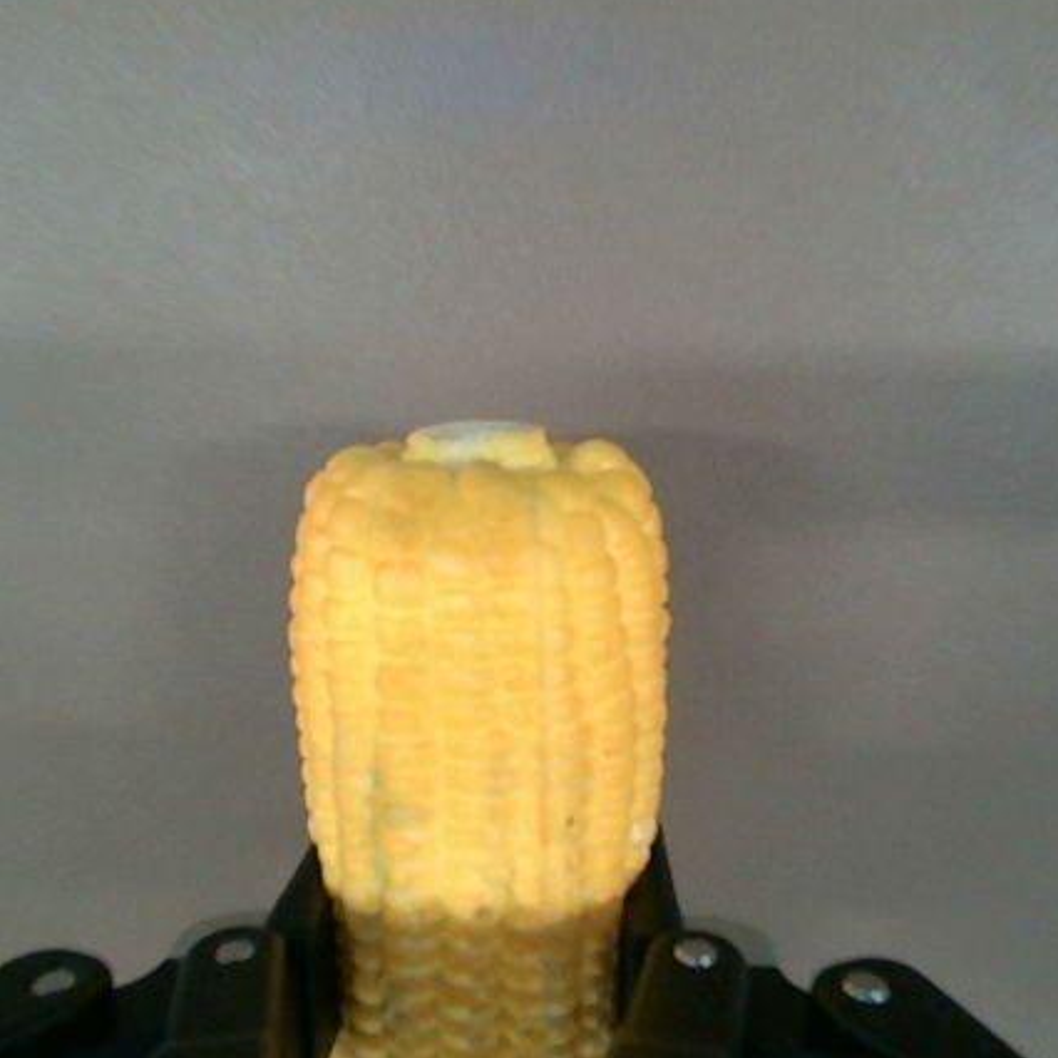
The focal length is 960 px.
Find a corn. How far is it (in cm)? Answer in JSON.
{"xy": [480, 622], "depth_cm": 11.1}
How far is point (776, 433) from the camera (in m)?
0.177
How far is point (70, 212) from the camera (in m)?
0.170
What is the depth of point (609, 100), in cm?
16.4
